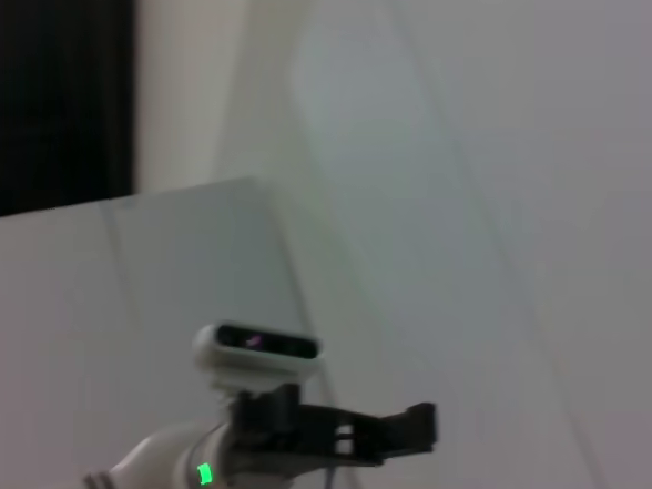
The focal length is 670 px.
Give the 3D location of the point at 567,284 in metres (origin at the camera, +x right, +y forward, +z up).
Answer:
(0.231, 0.644, -0.038)

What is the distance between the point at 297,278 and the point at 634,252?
0.92 m

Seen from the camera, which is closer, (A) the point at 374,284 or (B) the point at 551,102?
(B) the point at 551,102

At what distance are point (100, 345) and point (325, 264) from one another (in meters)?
0.57

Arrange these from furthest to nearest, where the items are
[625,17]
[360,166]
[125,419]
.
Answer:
[125,419] → [360,166] → [625,17]

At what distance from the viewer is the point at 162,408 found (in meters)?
1.45

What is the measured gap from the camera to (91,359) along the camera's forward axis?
146.4 centimetres

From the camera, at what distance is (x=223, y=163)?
1.79 metres

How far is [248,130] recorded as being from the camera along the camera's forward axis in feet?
5.01

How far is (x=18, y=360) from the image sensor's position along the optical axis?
1450 millimetres

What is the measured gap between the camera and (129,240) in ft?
5.08

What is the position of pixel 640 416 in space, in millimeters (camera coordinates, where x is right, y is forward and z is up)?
(277, 593, -151)

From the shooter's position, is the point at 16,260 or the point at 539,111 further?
the point at 16,260

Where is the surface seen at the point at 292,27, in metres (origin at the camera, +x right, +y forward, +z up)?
(-0.058, 1.171, 0.375)

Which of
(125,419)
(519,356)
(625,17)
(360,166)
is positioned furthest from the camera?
(125,419)

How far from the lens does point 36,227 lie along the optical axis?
153.7 centimetres

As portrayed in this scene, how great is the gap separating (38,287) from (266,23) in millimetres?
764

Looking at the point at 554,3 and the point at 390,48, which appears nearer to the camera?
the point at 554,3

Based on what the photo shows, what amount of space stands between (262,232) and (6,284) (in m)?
0.57

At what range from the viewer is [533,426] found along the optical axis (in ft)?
2.43

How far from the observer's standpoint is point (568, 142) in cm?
60.1

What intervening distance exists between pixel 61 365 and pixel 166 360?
0.723 ft

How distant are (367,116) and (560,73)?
0.40 meters
